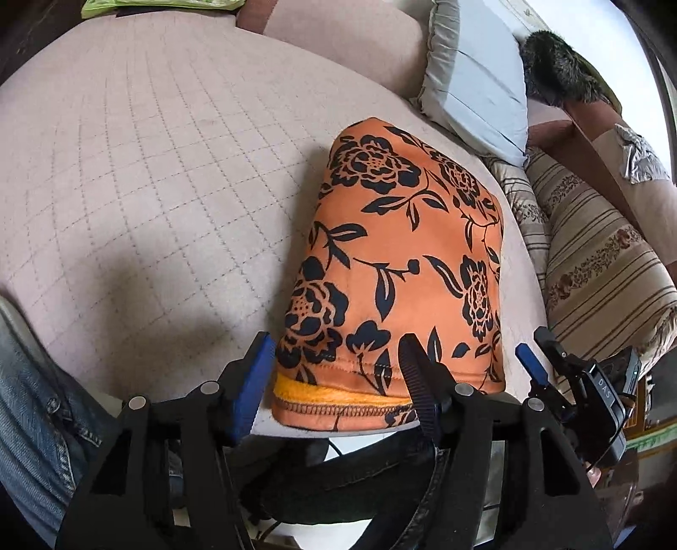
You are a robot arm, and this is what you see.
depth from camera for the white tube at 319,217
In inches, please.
not visible
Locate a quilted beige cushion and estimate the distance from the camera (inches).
140,178, 6.8 in
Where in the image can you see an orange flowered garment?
398,262
